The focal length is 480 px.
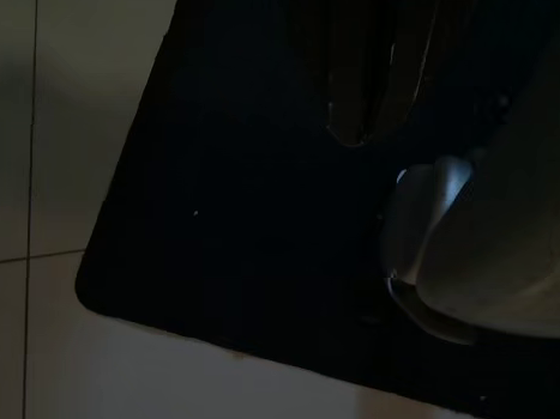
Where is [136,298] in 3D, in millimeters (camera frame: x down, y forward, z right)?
(135, 745, -217)

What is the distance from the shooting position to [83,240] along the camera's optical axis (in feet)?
2.570

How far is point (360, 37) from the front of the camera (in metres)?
0.068

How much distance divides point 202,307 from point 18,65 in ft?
1.777

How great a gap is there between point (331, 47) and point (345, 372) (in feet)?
2.193

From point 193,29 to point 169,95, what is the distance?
0.404 ft

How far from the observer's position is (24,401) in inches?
29.61

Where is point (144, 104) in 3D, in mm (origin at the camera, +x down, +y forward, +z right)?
(-174, 803, -224)

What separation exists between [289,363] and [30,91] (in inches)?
24.84

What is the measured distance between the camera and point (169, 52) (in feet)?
2.673

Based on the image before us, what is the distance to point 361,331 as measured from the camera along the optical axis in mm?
684

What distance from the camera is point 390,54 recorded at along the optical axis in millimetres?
71

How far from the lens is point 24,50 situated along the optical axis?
861 millimetres

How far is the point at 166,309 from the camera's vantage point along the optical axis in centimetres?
73.4

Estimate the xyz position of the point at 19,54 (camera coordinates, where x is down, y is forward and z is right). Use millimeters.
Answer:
(-273, 862, -456)

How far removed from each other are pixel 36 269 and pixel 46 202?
108 millimetres

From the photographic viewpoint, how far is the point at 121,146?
0.800 meters

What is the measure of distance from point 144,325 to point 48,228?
0.755ft
